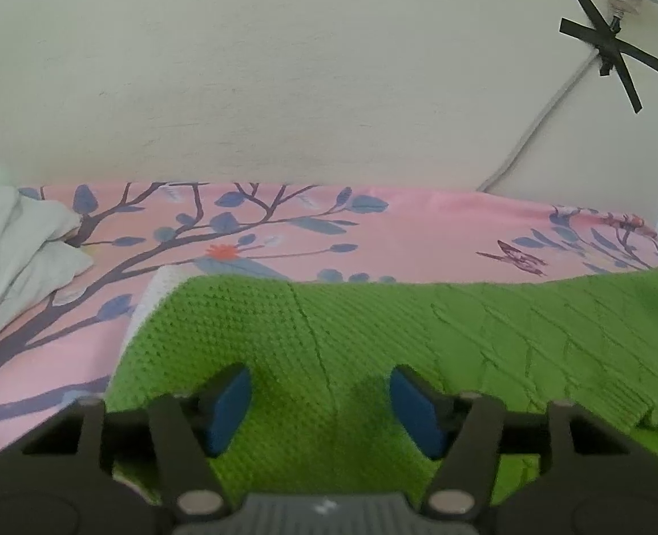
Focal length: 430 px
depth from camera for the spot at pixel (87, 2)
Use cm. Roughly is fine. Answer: 29 cm
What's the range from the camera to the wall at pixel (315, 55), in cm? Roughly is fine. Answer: 38 cm
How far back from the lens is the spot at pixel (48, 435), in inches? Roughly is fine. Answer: 3 in
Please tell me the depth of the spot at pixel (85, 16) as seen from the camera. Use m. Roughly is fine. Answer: 0.30 m
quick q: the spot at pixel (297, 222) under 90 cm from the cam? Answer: Yes
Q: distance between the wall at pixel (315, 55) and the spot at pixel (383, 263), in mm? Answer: 210 mm
